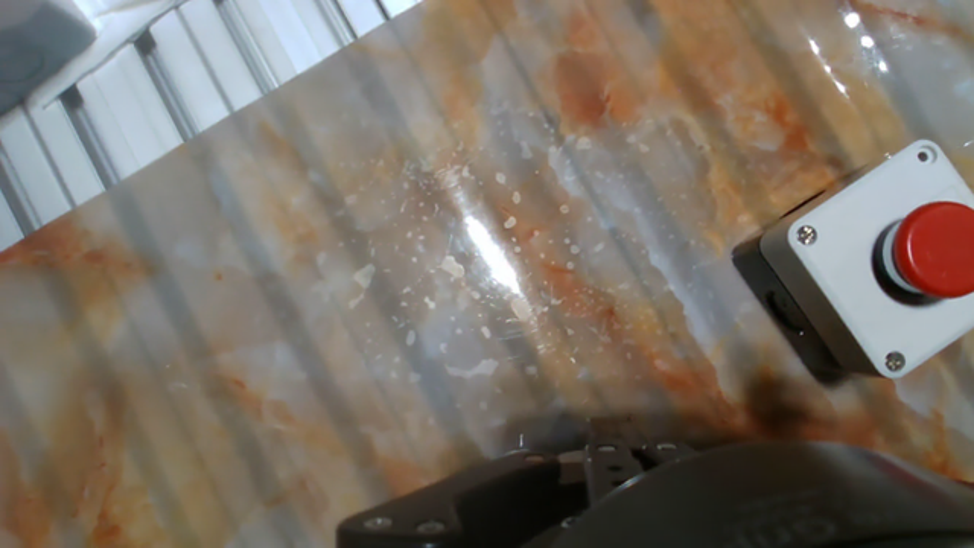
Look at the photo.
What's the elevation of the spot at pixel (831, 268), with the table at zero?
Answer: Relative to the table, the height of the spot at pixel (831, 268) is 0.068 m.
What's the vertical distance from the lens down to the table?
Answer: The lens's height over the table is 0.335 m.
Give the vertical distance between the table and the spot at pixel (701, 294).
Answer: Measured up from the table, the spot at pixel (701, 294) is at 0.000 m.
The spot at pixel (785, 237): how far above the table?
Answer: Relative to the table, the height of the spot at pixel (785, 237) is 0.065 m.
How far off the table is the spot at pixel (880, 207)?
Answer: The spot at pixel (880, 207) is 0.069 m above the table.
